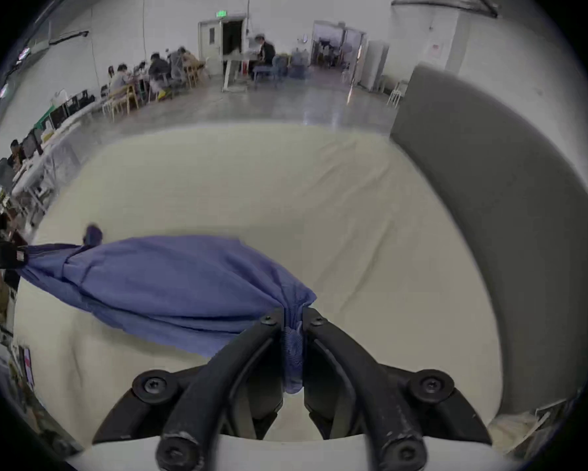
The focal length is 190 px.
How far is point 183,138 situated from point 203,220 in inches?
22.61

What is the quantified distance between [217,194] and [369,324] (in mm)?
512

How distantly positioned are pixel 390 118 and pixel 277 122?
3.42 m

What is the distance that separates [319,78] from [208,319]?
21.587 feet

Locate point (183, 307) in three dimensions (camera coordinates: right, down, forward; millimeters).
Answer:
(-193, 128, 277)

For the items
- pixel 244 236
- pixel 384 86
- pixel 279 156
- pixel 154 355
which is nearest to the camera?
pixel 154 355

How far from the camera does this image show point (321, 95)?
318.7cm

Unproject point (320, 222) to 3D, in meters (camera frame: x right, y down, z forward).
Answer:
(0.068, -0.032, 0.476)

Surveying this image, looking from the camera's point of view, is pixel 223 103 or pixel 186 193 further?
pixel 223 103

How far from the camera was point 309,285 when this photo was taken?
1.228 ft

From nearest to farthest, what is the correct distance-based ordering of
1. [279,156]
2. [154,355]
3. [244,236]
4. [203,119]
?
[154,355] → [244,236] → [279,156] → [203,119]

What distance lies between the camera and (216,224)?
1.448 ft

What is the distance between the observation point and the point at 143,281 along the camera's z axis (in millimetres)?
287

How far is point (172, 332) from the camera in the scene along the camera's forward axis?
26.7cm

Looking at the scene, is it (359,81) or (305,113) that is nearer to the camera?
(305,113)

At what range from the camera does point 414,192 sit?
614 millimetres

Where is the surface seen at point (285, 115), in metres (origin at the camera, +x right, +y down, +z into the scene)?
(-0.109, -1.610, 2.175)

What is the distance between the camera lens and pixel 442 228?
51.8 centimetres

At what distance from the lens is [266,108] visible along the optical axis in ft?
7.51

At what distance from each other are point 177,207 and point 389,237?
0.60 m

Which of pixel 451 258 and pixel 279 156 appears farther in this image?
pixel 279 156

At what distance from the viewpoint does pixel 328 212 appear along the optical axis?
19.67 inches

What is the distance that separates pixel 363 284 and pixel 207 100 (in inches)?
143.44
